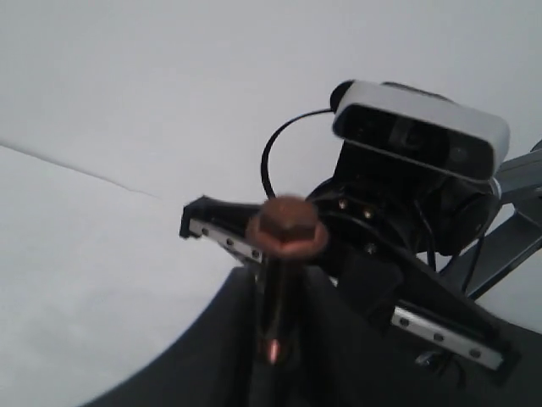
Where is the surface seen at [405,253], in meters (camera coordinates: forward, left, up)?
(0.184, -0.058, -0.030)

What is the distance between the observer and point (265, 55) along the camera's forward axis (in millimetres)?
614

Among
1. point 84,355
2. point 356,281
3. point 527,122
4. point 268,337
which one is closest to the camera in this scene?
point 268,337

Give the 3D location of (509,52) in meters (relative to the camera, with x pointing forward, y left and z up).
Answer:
(0.585, -0.329, 0.183)

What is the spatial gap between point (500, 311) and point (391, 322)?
794mm

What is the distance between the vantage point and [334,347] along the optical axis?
0.076m

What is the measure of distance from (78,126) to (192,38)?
24.5 cm

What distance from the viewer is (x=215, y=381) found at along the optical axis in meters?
0.065

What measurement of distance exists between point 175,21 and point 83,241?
13.44 inches

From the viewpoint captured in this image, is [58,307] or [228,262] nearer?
[58,307]

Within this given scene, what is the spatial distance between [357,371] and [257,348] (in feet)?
0.158

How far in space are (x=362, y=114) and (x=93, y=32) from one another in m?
0.561

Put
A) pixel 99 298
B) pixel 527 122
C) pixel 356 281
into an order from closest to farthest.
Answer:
pixel 356 281 < pixel 99 298 < pixel 527 122

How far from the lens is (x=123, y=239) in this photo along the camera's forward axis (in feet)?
2.086

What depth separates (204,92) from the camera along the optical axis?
0.648 meters

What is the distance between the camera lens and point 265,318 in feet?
0.366

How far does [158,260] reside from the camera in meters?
0.623

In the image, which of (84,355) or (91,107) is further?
(91,107)

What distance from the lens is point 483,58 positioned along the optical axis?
1.943 feet

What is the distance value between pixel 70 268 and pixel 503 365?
0.525 m

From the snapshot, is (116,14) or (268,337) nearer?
(268,337)

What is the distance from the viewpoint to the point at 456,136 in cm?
17.2

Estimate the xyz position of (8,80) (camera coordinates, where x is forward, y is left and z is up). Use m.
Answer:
(0.657, 0.409, 0.164)
